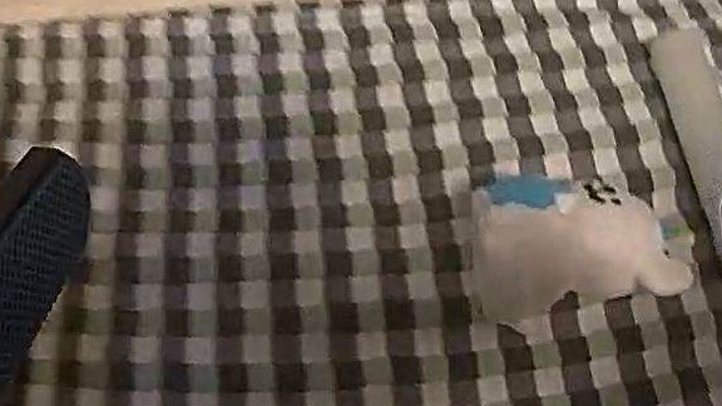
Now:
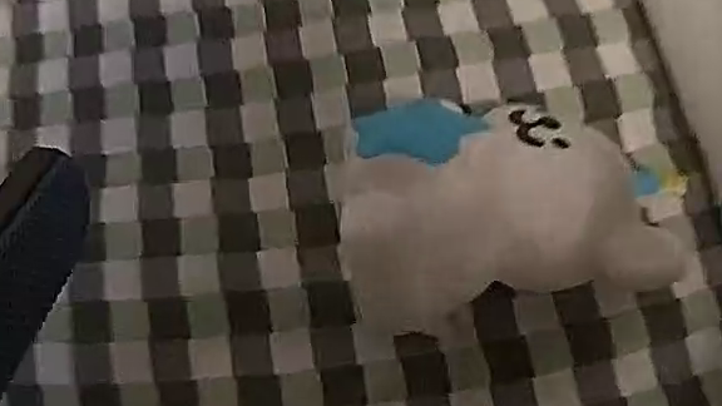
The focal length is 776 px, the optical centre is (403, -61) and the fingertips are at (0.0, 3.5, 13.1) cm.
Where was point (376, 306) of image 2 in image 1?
[496, 305]
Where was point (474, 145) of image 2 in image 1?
[564, 201]
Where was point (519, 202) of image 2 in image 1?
[593, 236]
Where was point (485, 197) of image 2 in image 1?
[572, 233]
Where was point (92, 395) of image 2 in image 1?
[285, 370]
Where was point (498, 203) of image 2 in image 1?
[580, 237]
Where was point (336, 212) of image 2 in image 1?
[461, 250]
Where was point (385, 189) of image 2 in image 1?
[511, 226]
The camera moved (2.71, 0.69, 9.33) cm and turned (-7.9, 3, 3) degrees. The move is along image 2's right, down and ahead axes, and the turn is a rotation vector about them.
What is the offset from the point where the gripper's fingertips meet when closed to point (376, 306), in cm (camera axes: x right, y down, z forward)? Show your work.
Match in image 1: (496, 305)
Lens distortion: too large to triangulate
Depth by eye ≈ 13.8 cm
Right of the camera ≈ -0.5 cm
Down from the camera ≈ 7.1 cm
Offset = (right, down, depth) − fingertips = (-0.5, 7.1, 13.8) − (0.0, 3.5, 13.1) = (-0.5, 3.6, 0.7) cm
Between the fingers? no
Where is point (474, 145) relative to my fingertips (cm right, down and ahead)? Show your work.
Match in image 1: (564, 201)
Lens distortion: too large to triangulate
Depth by eye ≈ 14.3 cm
Right of the camera = (x − centre x) × depth ÷ focal length = (474 − 403) × 14.3 ÷ 776 = 1.3 cm
Down from the camera = (y − centre y) × depth ÷ focal length = (145 − (-61)) × 14.3 ÷ 776 = 3.8 cm
Offset = (right, down, depth) − fingertips = (1.3, 3.8, 14.3) − (0.0, 3.5, 13.1) = (1.3, 0.3, 1.2) cm
Between the fingers? maybe
